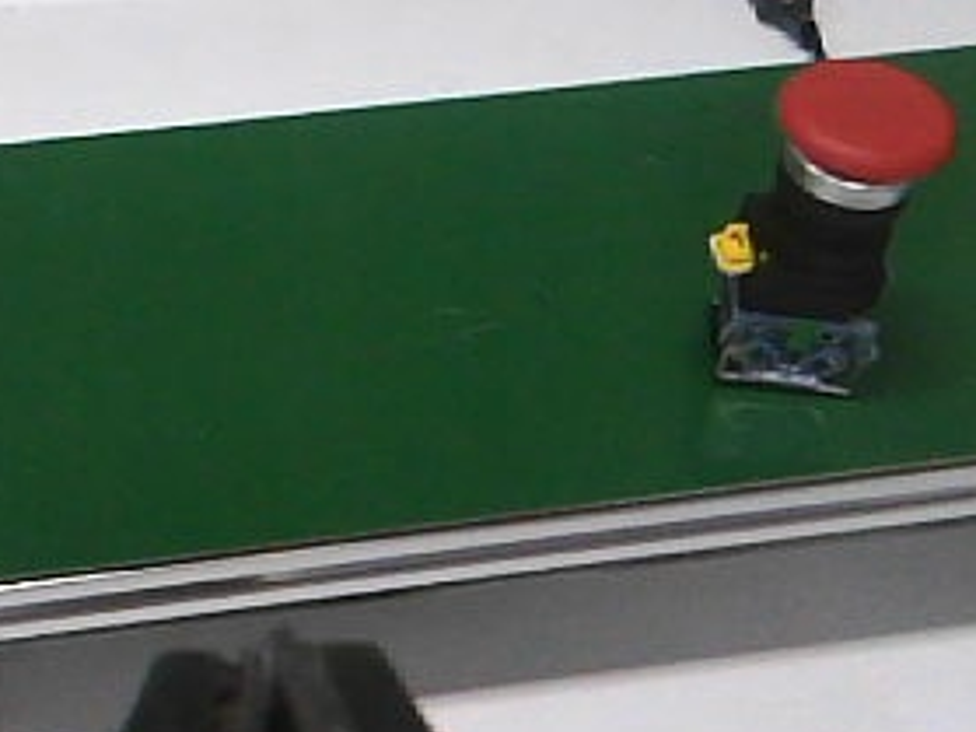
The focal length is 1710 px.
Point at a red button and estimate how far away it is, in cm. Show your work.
Pixel: (865, 120)
Endpoints: (781, 122), (956, 122)
Size in pixels = 956 - 781 = 175 px
Actual size ~ 3.7 cm
Distance from the camera = focal length * actual size / size in pixels = 1710 * 3.7 / 175 = 36.2 cm
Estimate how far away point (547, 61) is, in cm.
61.2
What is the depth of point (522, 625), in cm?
45.3
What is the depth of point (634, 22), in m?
0.63
